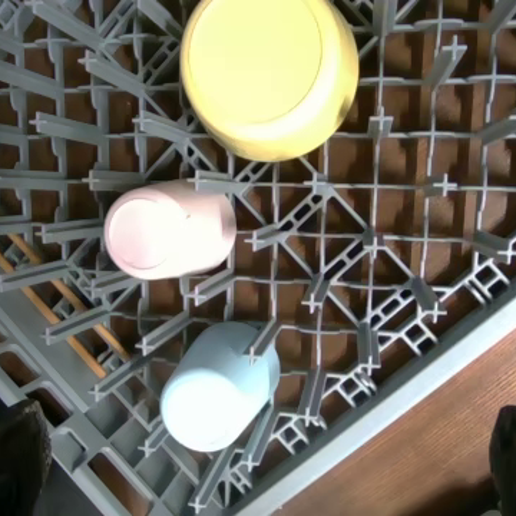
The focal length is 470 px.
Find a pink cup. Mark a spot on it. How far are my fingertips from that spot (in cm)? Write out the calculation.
Where the fingertips would meet: at (265, 427), depth ≈ 9.5 cm
Pink cup: at (171, 224), depth ≈ 28.8 cm
Forward = object depth − fingertip depth = 28.8 − 9.5 = 19.3 cm
Right of the fingertips ≈ -5.9 cm
Down from the fingertips ≈ -5.5 cm
Straight-line distance = √(forward² + right² + down²) = √(19.3² + (-5.9)² + (-5.5)²) = 20.9 cm
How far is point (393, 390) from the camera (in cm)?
35.8
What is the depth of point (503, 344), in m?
0.362
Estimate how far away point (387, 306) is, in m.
0.362
